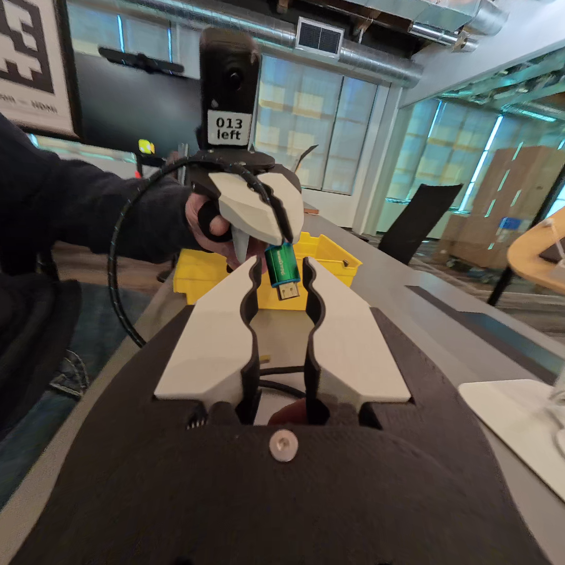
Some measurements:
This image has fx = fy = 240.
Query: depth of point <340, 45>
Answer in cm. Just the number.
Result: 347.2
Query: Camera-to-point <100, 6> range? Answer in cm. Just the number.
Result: 331.0
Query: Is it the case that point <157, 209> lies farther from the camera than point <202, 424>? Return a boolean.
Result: True
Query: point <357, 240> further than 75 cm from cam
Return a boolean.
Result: True
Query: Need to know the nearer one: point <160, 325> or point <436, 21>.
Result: point <160, 325>
